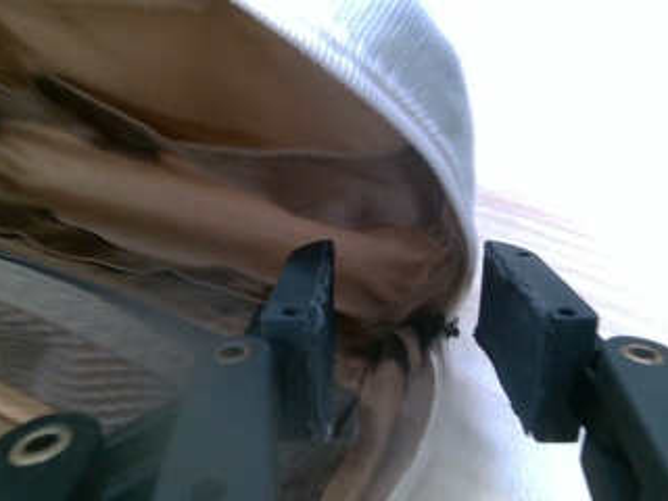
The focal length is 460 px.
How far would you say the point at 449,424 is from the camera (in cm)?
13.2

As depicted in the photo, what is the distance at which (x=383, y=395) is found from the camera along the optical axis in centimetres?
13.0

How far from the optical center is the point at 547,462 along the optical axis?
12.7cm

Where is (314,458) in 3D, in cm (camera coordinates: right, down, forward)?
(-0.5, 5.4, 11.8)

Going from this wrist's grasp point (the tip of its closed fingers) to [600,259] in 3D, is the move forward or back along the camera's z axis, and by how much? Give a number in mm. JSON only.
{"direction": "forward", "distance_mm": 49}

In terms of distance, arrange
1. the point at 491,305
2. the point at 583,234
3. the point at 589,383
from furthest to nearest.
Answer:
the point at 583,234
the point at 491,305
the point at 589,383

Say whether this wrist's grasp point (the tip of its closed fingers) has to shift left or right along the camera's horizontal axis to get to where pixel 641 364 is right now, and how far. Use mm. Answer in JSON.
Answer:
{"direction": "right", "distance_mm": 27}

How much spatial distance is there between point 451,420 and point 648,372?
8.0cm

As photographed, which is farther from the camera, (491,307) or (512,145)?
(512,145)

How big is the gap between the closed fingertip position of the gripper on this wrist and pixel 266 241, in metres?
0.07

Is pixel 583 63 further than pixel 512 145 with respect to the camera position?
Yes

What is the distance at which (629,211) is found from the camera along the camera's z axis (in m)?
0.17

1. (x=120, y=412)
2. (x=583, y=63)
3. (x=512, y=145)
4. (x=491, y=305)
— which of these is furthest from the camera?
(x=583, y=63)

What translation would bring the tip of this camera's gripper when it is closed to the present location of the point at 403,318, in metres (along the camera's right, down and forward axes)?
(0.005, 0.015, 0.033)

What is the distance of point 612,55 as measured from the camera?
0.23 metres

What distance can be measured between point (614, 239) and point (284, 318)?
0.15 meters

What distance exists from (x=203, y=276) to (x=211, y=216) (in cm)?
2.5

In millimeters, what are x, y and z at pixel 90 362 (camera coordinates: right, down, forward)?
(-81, 38, 159)

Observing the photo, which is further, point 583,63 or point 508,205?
point 583,63

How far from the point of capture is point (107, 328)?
169 millimetres

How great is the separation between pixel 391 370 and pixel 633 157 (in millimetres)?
144

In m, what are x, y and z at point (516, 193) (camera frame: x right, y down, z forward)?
(0.076, -0.024, 0.183)

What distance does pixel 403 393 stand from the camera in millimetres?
132

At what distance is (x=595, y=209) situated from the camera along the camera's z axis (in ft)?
0.57

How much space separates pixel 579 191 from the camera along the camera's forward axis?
18.0 centimetres

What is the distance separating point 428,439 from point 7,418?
0.13 m

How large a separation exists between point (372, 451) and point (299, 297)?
6.0cm
